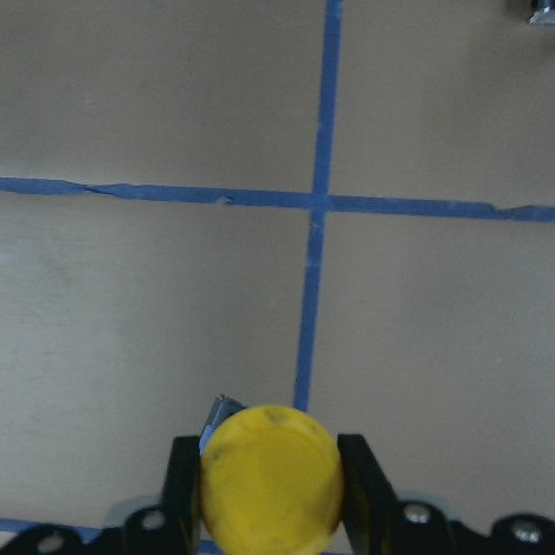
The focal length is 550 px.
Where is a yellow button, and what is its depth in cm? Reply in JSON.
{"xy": [270, 463], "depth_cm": 14.2}
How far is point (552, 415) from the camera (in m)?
0.351
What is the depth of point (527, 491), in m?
0.359
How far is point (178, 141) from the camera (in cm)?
34.9
